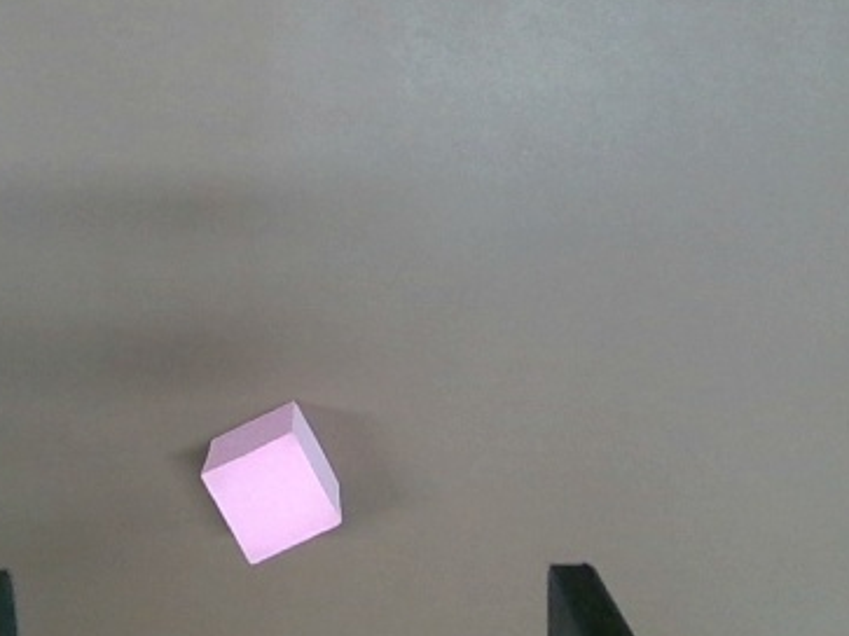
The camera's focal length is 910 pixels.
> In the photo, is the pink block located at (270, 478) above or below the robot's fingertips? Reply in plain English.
The pink block located at (270, 478) appears above the robot's fingertips in the photo.
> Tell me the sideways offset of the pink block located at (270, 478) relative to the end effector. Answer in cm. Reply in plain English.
Just about 2.8 cm to the left.
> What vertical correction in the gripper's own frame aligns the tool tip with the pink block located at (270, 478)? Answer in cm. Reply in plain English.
Move 11.1 cm down.
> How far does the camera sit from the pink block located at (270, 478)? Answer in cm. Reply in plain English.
About 51.6 cm from the camera.
